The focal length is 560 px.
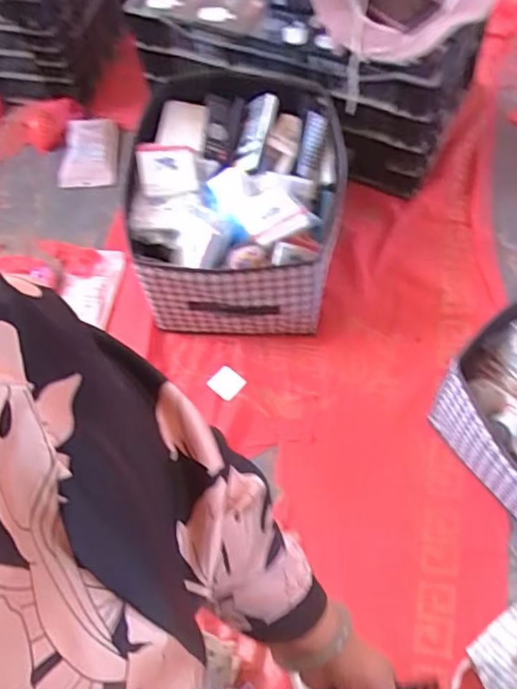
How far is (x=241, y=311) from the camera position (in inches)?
37.32

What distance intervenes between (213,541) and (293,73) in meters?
1.001

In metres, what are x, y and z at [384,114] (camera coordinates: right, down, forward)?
(0.224, -0.391, 1.054)

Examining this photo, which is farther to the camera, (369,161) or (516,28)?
(516,28)

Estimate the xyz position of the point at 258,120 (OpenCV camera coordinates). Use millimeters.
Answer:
(3, -391, 1093)

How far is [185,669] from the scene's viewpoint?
22.3 cm

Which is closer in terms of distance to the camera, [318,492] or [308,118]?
[318,492]

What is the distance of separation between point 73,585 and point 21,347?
0.265ft

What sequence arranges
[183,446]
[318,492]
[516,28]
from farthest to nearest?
[516,28] > [318,492] > [183,446]

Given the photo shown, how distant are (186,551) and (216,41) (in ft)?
3.589

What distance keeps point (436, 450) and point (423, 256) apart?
383 mm

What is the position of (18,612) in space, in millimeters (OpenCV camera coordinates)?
(-69, 77, 154)

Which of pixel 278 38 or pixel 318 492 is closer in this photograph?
pixel 318 492

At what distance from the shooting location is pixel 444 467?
33.91 inches

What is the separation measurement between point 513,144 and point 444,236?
25.7cm

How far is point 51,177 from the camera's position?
1.423m

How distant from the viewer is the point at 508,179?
3.694 feet

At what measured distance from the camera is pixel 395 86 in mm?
1004

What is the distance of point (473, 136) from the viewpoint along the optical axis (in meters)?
1.209

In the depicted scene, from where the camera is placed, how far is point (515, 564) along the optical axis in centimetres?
77.1

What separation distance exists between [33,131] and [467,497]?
50.53 inches

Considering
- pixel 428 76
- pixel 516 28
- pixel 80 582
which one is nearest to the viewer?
pixel 80 582

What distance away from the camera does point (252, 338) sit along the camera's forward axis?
102.8 cm
